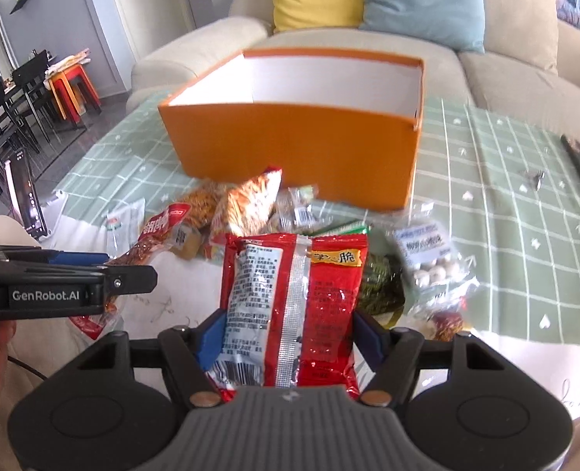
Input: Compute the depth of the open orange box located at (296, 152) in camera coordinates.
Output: 10.9 inches
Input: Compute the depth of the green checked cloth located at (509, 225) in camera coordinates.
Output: 10.3 inches
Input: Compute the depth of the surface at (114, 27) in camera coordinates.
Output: 58.2 inches
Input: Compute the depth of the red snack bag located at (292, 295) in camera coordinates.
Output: 5.0 inches
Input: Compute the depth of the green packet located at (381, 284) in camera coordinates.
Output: 8.8 inches
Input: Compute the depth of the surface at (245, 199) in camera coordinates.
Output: 9.7 inches
